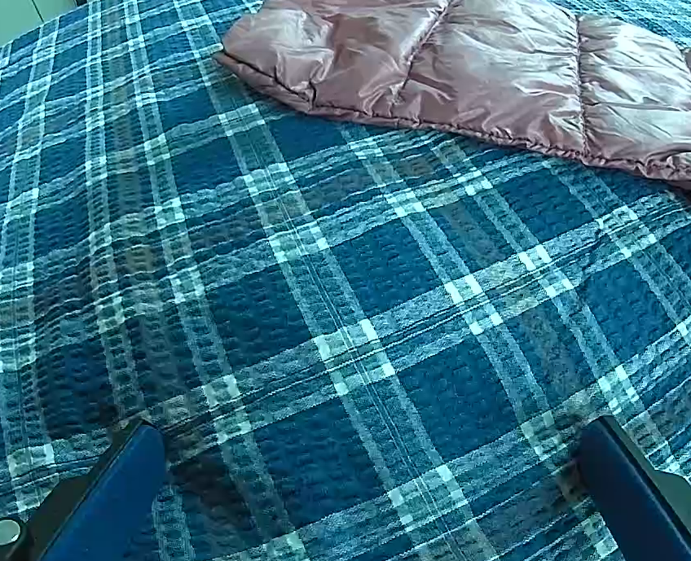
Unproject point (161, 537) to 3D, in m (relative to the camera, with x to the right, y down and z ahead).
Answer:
(-0.041, 0.056, 0.095)

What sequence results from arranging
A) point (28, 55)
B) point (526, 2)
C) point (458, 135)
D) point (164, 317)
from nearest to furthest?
point (164, 317) < point (458, 135) < point (526, 2) < point (28, 55)

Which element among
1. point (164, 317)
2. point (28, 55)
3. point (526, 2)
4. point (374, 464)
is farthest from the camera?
point (28, 55)

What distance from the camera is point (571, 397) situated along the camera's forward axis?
110mm

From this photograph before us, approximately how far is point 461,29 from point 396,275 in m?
0.117

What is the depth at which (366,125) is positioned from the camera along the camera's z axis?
173 mm

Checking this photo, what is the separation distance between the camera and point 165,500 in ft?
0.330

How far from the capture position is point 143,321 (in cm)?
12.8

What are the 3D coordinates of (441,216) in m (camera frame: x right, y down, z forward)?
(0.028, -0.019, 0.146)

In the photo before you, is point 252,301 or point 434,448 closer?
point 434,448

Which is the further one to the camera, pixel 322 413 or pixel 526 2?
pixel 526 2

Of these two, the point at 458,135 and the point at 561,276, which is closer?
the point at 561,276

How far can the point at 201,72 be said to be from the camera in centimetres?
20.4

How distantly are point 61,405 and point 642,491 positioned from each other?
5.31 inches

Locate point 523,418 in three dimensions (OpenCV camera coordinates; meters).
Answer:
(0.041, 0.032, 0.108)

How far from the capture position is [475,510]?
0.097 meters

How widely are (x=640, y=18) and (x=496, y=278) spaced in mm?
274

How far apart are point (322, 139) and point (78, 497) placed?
0.135 m

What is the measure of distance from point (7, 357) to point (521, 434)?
0.462 ft

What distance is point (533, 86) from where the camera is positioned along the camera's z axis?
6.36 inches

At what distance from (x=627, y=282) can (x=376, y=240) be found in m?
0.074

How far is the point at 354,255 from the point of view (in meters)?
0.139

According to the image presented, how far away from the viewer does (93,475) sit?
0.274 ft
